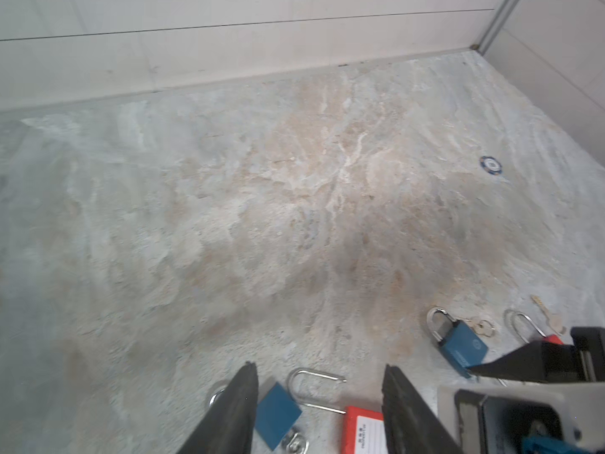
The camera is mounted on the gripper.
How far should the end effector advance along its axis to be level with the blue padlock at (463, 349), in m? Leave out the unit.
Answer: 0.154
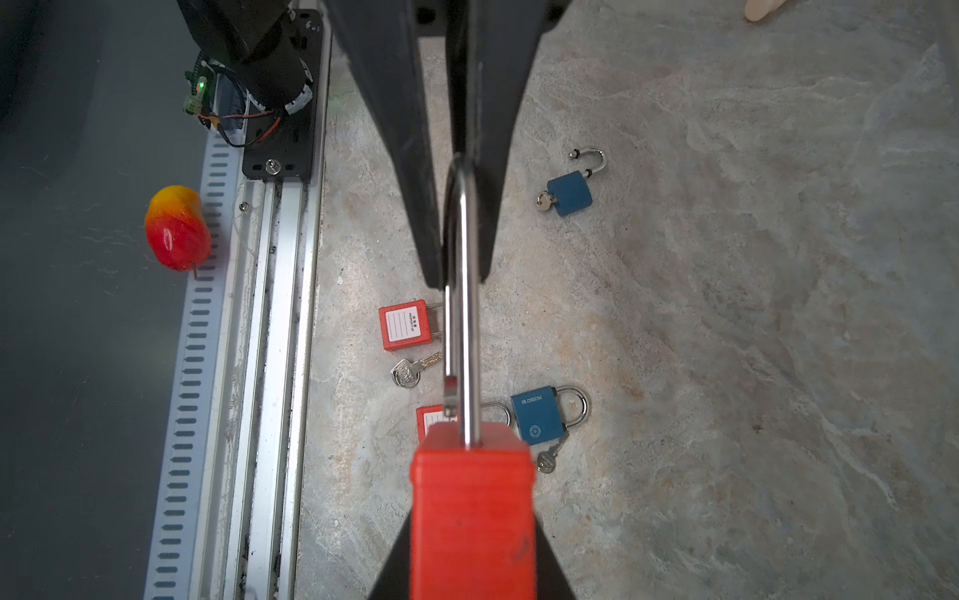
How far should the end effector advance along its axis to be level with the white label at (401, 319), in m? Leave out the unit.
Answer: 0.228
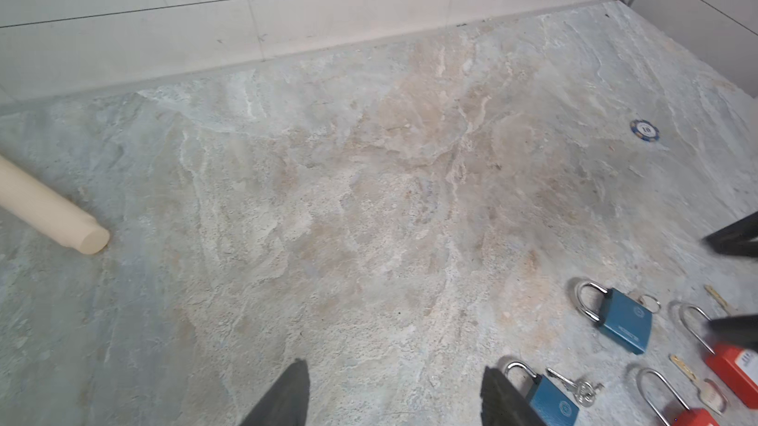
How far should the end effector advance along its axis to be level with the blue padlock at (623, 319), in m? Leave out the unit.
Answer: 0.152
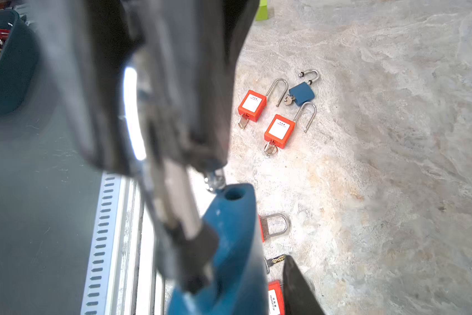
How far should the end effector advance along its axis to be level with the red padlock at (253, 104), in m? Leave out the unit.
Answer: 0.297
